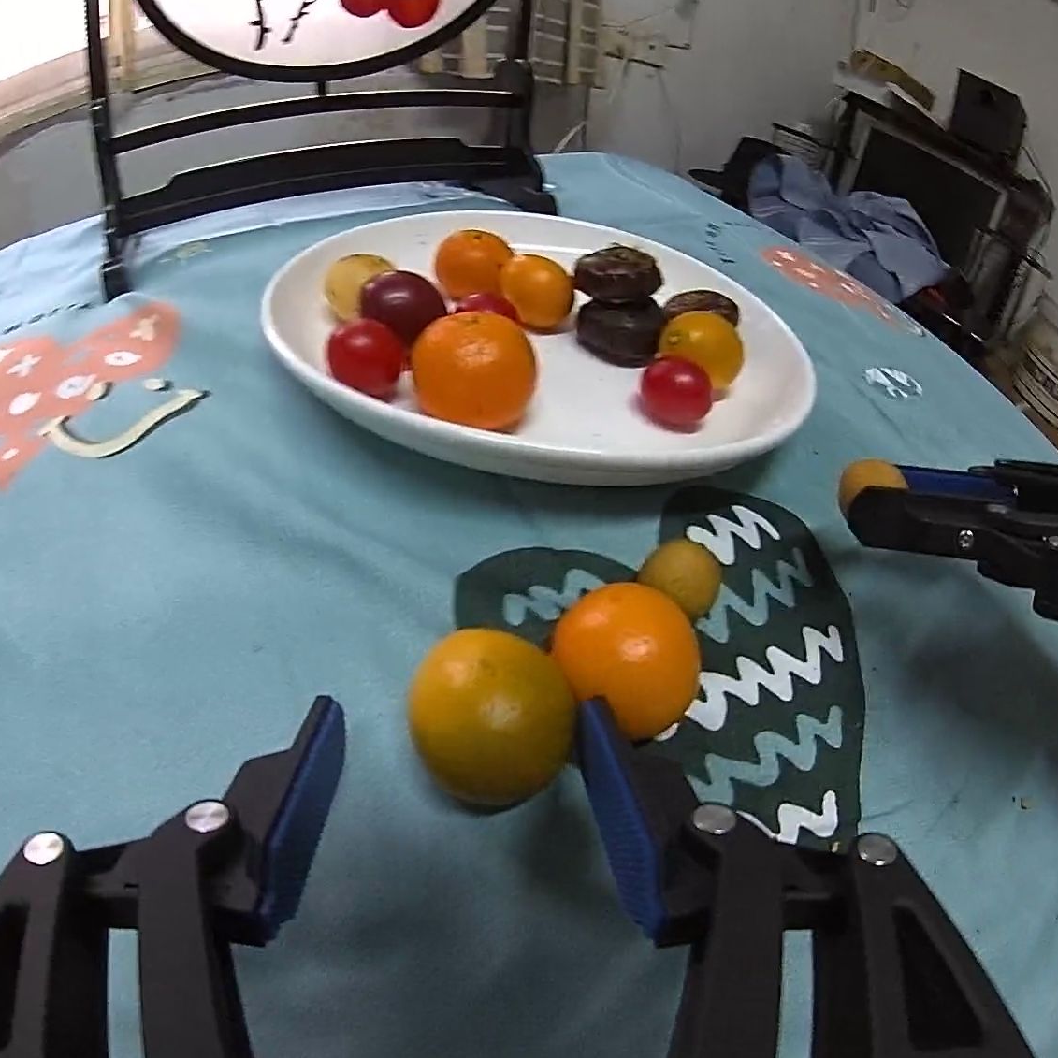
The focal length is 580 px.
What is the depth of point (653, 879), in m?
0.066
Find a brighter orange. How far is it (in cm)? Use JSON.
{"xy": [628, 656], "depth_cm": 12.5}
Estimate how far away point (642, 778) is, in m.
0.086
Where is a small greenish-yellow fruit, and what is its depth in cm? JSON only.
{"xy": [684, 576], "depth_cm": 15.6}
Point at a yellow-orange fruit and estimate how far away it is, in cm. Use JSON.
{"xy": [492, 717], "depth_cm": 11.2}
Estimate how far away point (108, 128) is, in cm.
26.0
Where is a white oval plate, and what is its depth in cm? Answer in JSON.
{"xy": [553, 455], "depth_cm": 15.9}
